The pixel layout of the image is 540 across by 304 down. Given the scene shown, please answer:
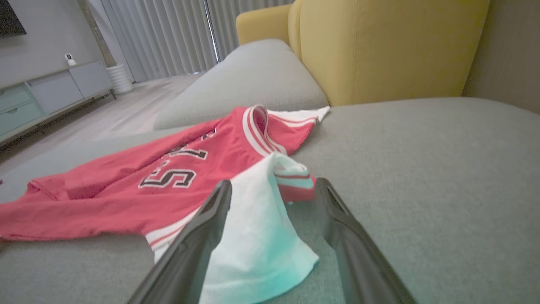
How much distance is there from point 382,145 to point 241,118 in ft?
0.582

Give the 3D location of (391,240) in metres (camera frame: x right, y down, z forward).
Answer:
(0.094, 0.055, 0.160)

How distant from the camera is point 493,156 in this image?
21.8 centimetres

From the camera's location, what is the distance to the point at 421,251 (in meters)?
0.150

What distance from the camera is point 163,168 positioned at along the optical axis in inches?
9.52

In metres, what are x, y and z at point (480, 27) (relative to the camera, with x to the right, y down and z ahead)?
(0.454, -0.306, 0.417)

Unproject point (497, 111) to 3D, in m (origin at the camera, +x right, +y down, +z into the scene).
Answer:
(0.360, -0.091, 0.311)

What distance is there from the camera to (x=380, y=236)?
16.3 centimetres

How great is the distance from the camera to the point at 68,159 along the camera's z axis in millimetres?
382

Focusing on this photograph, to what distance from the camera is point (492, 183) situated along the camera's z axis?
0.188 meters

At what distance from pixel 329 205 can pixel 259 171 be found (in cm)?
8.0

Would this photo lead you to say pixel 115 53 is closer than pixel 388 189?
No

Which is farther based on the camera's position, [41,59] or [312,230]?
[41,59]

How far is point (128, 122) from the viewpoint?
1.792m

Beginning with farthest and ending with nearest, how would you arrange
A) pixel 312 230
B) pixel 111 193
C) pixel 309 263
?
pixel 111 193 → pixel 312 230 → pixel 309 263

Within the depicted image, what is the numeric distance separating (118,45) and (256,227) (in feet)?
14.492

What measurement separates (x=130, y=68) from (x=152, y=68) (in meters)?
0.397

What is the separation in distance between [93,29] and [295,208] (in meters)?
3.805

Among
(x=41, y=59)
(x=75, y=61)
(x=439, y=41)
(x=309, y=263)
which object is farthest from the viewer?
(x=75, y=61)

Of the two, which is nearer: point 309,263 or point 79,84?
point 309,263

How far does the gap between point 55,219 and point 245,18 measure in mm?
2807

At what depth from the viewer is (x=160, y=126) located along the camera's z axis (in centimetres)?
62.7

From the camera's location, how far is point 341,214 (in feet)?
0.267
